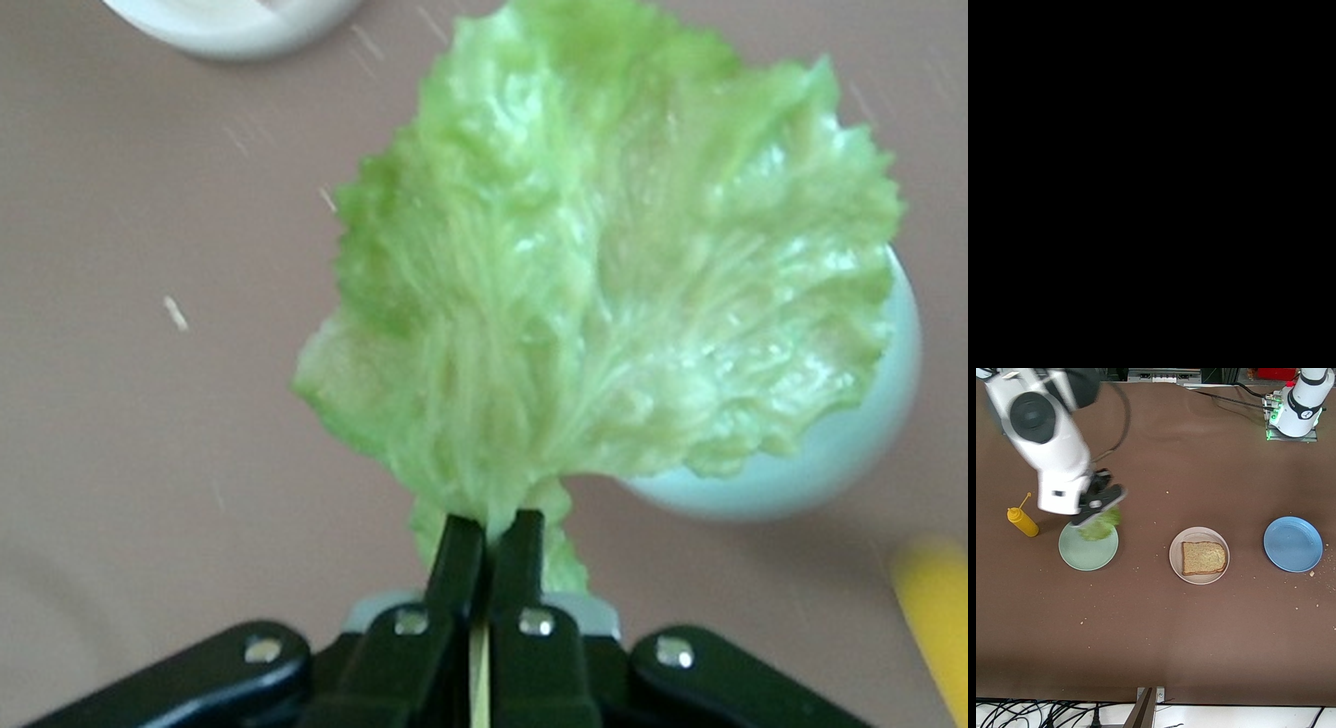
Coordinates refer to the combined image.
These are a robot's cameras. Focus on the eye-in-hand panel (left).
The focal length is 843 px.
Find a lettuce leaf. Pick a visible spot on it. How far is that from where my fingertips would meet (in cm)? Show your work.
Where the fingertips would meet: pixel (499, 561), depth: about 16.4 cm
Lettuce leaf: pixel (605, 308), depth: about 14.0 cm
Ahead = object depth - fingertip depth = 14.0 - 16.4 = -2.4 cm
Right of the fingertips: about 1.9 cm
Down from the fingertips: about -5.1 cm
Total distance = sqrt(ahead^2 + right^2 + down^2) = sqrt((-2.4)^2 + 1.9^2 + (-5.1)^2) = 5.9 cm
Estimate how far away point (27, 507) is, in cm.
55.5
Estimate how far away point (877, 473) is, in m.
0.48
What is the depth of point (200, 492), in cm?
53.8
